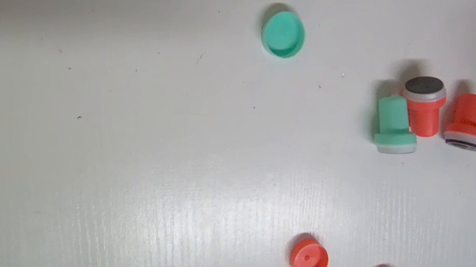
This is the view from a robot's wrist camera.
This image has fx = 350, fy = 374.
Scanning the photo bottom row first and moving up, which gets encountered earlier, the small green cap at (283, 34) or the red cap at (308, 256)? The red cap
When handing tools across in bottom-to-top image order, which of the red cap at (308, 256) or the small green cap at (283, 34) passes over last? The small green cap
